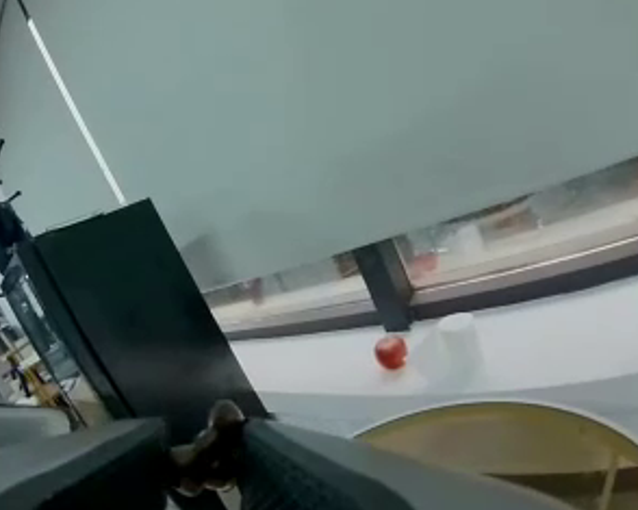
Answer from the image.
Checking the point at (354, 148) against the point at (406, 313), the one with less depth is the point at (354, 148).
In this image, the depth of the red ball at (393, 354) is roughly 79.7 centimeters.
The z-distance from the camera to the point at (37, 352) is 72.6 centimeters.
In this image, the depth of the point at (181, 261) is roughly 84.9 centimeters.
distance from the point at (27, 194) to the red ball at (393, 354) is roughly 238.5 centimeters
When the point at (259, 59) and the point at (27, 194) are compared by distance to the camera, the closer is the point at (259, 59).
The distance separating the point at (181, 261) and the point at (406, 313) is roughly 64.7 centimeters.
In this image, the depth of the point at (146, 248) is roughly 76.4 centimeters.
